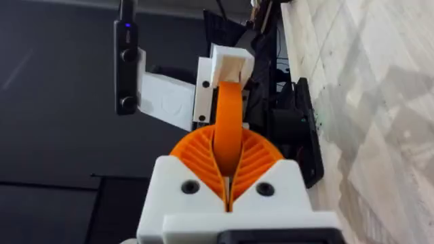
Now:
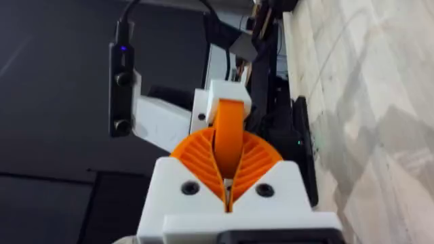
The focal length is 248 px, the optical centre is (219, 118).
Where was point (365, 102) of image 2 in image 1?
[365, 67]
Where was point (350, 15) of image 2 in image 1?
out of view
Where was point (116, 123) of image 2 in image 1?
[122, 100]
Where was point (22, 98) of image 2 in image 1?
[26, 107]
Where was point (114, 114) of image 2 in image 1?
[119, 90]
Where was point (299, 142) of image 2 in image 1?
[302, 120]
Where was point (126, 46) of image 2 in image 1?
[130, 23]
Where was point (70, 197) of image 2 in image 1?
[75, 204]
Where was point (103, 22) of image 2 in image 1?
[104, 31]
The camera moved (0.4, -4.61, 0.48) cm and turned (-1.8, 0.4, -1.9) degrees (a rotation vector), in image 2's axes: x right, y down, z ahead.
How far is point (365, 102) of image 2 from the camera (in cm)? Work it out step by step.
In image 1: (365, 67)
Lens distortion: small
With the camera's turn undone = (365, 67) rotated by (1.8, -0.4, 1.9) degrees = (365, 64)
Parallax in y = 64 − 102 = -38 px
Pixels from centre = 64 − 118 = -54 px
Depth = (focal length × move down − pixels from centre × move ahead) / parallax = (248 × (-4.61) − (-54) × 0.48) / (-38) = (-1143.28 − (-25.92)) / (-38) = -1117.36 / (-38) = 29.4 cm
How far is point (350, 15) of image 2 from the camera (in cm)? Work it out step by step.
In image 1: out of view, so can't triangulate
Depth by eye ≈ 35.1 cm
